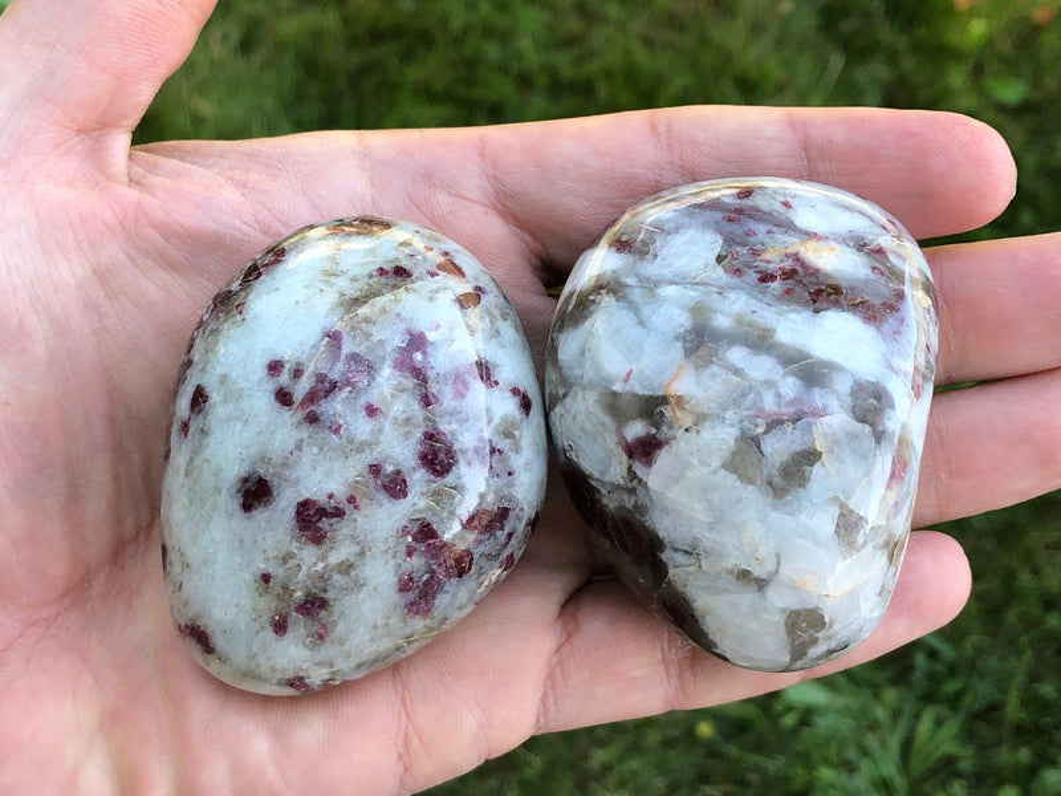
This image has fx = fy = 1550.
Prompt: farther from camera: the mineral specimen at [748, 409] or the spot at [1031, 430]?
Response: The spot at [1031, 430]

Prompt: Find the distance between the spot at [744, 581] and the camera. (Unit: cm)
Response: 20.5 centimeters

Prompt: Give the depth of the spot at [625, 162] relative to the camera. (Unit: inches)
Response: 9.5 inches

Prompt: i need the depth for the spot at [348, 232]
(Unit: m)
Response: 0.215 meters

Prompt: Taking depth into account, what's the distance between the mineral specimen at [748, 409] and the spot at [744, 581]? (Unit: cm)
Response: 2.3 centimeters

